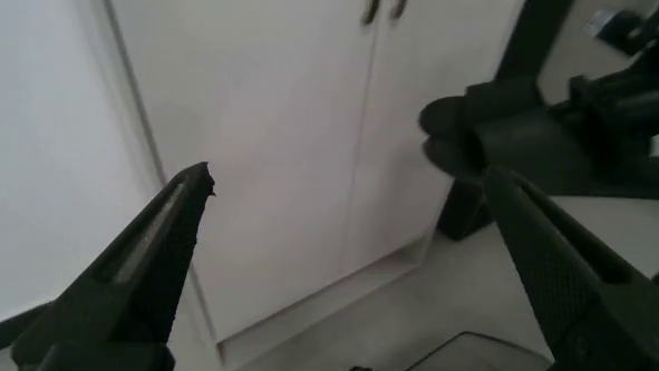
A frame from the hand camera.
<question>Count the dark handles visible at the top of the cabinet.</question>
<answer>There are two dark handles.</answer>
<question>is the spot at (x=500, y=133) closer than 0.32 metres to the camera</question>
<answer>Yes</answer>
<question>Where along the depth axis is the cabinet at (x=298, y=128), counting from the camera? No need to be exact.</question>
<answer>0.33 metres</answer>
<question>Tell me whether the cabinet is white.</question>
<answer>Yes, the cabinet is white.</answer>
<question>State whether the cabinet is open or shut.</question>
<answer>Shut</answer>
